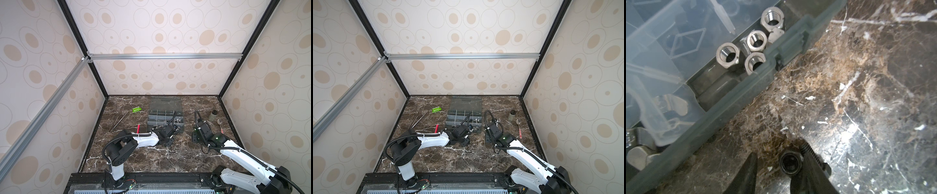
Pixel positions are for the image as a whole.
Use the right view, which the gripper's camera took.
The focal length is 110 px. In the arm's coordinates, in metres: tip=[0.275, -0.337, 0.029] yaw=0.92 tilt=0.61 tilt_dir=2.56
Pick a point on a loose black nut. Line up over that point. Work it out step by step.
Loose black nut: pixel (790, 163)
Where the gripper would land: (780, 155)
Error right in the image ≈ 0.010 m
Error up in the image ≈ -0.008 m
Image right, in the arm's axes = (cos(yaw), sin(yaw)) = (cos(0.92), sin(0.92)) = (0.606, 0.796)
Image up, in the arm's axes = (-sin(yaw), cos(yaw)) = (-0.796, 0.606)
Move = error right × image right + error up × image up = 0.010 × (0.606, 0.796) + (-0.008) × (-0.796, 0.606) = (0.012, 0.003) m
New position = tip + move = (0.275, -0.337) + (0.012, 0.003) = (0.287, -0.334) m
Length of the move = √(0.012² + 0.003²) = 0.012 m
Lined up before moving (within 0.02 m)? 0.012 < 0.02, so yes
